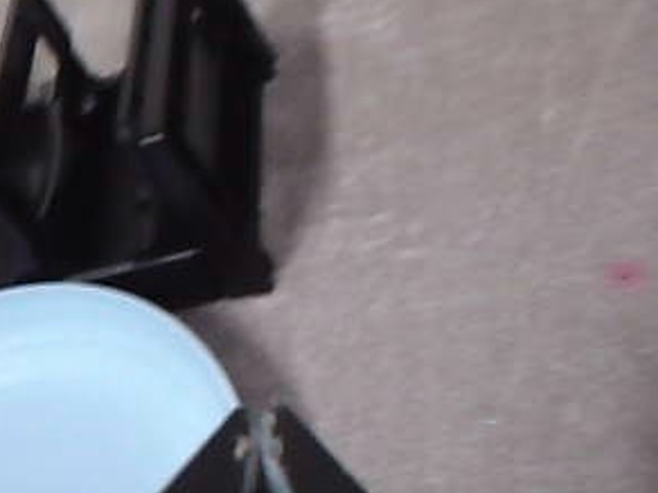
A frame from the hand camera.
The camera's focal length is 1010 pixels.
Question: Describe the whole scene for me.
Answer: The view looks down at a blurry greyish-beige surface with a small pinkish-red mark on the right. A black rack-like object with open slots is at the upper left, and part of a round, pale blue-white item is at the lower left. The dark tips of a gripper show at the bottom edge.

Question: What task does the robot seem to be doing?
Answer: It may be placing a plate-like item into a rack or taking it out, though a single frame can't confirm which.

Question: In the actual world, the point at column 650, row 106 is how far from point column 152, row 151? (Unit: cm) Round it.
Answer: About 15 centimeters

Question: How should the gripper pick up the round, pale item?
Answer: Close the jaws gently on its rim and lift it slowly, keeping it level.

